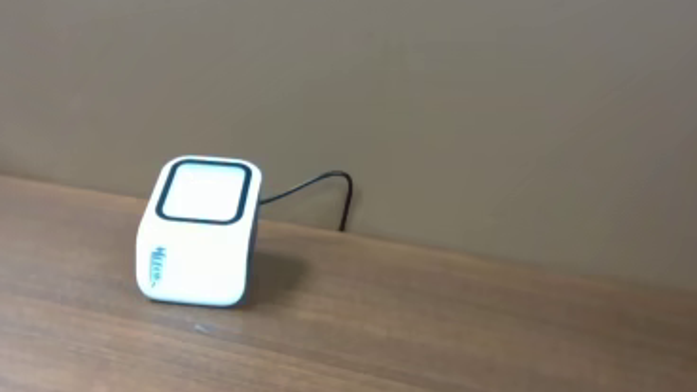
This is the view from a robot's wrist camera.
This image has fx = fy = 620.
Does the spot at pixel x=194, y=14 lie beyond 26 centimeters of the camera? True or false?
true
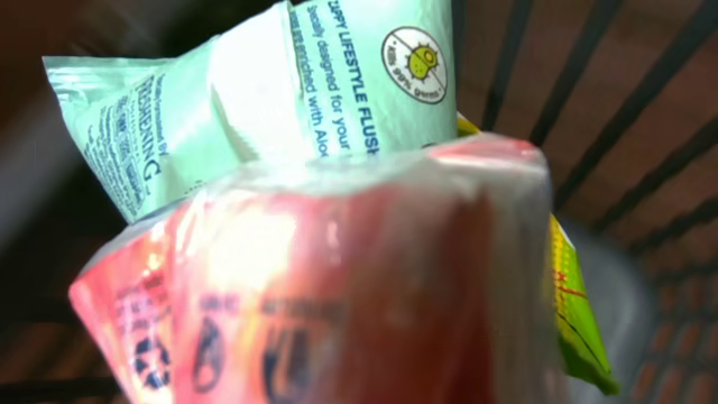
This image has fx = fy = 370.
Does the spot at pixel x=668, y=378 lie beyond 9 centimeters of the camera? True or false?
true
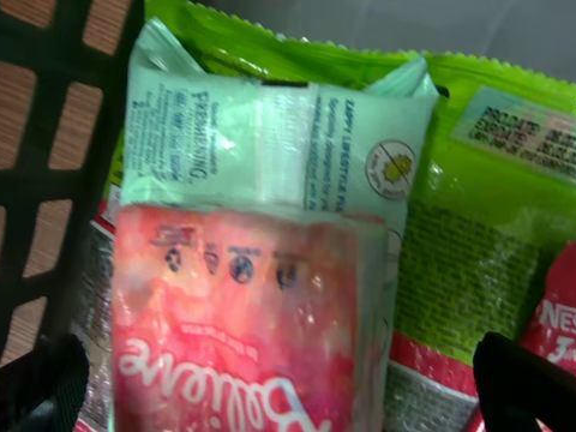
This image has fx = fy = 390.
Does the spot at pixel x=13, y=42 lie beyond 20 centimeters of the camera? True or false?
false
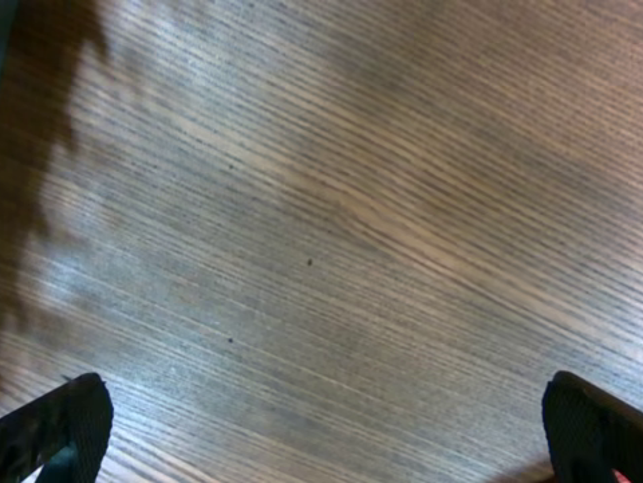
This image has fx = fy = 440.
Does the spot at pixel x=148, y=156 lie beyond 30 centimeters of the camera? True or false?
false
